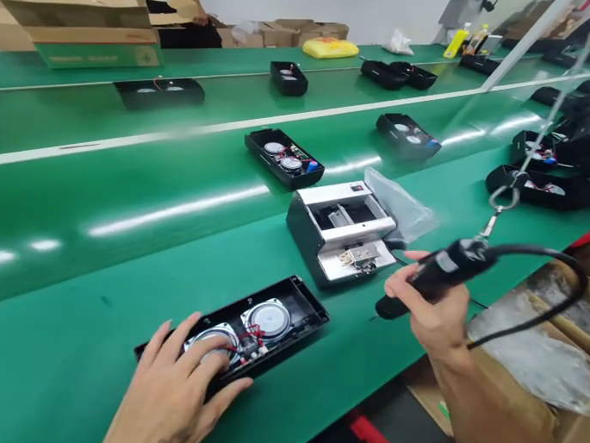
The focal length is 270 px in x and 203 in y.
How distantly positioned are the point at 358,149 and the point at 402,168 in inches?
6.14

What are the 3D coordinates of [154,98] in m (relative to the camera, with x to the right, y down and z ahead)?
(-0.422, -0.487, 0.782)

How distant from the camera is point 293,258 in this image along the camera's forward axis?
1.659 ft

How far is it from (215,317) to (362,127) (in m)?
0.768

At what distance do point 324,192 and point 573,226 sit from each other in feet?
2.310

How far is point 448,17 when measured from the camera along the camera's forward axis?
2202 mm

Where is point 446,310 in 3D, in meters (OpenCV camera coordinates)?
(0.154, 0.119, 0.283)

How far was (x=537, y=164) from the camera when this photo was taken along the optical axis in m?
0.724

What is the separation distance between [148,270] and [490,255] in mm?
481

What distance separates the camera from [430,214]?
1.287ft

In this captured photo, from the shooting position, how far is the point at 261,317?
403mm

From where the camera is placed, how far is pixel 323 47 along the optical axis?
1.163 m

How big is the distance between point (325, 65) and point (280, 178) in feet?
3.343

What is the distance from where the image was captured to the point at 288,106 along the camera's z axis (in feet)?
3.230

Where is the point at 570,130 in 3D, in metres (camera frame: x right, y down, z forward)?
(0.979, -0.426, 0.869)

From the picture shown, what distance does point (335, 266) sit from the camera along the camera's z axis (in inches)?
16.77

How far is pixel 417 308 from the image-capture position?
0.917ft
